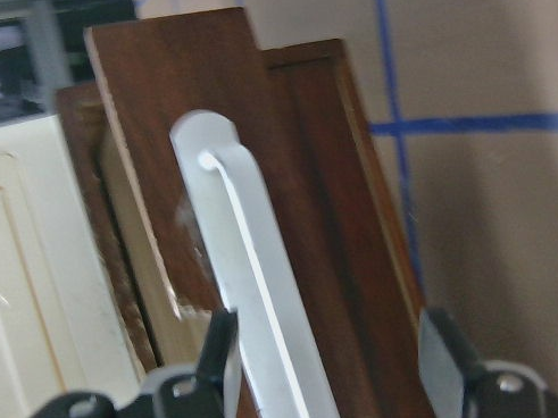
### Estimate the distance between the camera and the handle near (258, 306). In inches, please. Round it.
9

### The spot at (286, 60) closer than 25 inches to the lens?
yes

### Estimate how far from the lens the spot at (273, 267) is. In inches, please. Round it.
8

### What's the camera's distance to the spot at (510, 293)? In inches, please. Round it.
12

